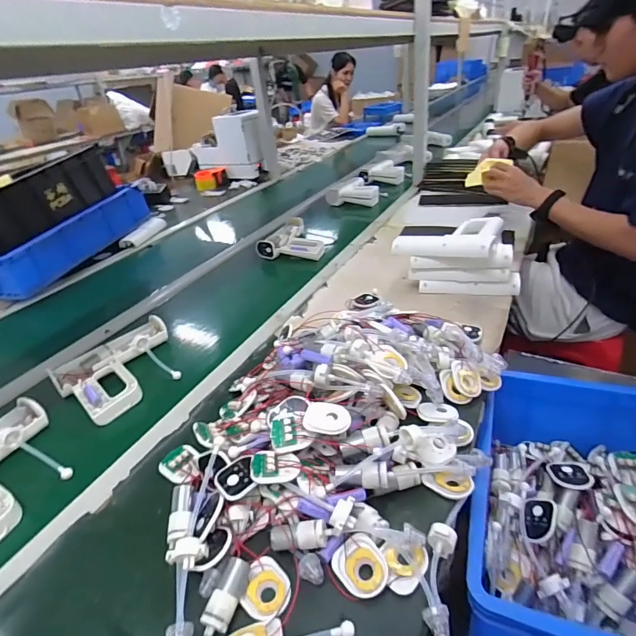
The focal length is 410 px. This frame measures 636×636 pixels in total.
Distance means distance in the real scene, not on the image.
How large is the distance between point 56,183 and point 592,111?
4.975 ft

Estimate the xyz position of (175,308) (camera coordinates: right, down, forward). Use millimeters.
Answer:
(-385, -24, 1107)

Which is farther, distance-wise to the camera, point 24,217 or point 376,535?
point 24,217

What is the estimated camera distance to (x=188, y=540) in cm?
44.0

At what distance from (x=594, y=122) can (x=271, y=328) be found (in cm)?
103.4

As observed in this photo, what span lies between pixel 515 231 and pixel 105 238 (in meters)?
1.234

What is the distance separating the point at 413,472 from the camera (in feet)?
1.640

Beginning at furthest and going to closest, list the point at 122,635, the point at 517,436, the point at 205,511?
the point at 517,436 > the point at 205,511 > the point at 122,635

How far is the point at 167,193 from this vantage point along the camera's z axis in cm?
172.6

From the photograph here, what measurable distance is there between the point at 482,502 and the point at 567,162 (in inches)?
44.37

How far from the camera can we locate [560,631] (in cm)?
43.1

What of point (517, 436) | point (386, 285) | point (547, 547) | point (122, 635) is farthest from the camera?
point (386, 285)

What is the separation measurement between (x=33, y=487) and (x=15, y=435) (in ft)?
0.299

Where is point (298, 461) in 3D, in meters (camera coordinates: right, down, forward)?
(-0.023, 0.174, 0.498)

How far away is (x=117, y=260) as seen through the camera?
1279 millimetres

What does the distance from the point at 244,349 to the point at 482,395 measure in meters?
0.424

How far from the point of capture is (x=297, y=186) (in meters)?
2.069

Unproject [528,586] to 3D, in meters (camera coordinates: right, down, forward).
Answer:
(0.269, 0.343, 0.525)

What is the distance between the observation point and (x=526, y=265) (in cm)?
120.7

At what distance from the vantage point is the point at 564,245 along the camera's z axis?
1135mm

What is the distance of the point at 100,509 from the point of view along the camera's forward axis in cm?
51.7

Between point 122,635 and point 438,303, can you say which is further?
point 438,303
